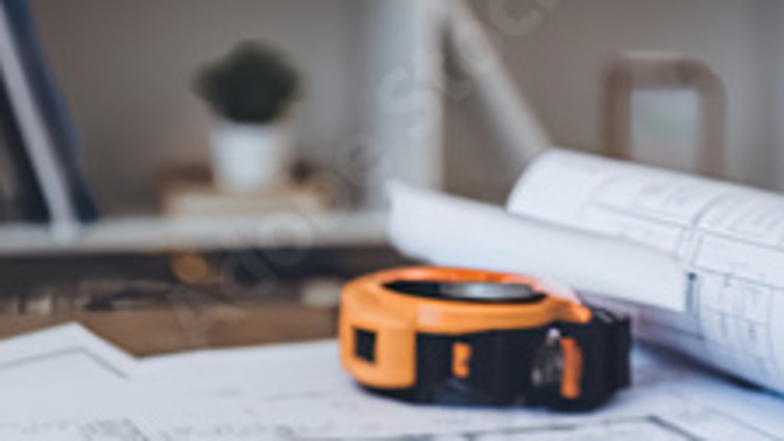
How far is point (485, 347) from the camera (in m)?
0.874
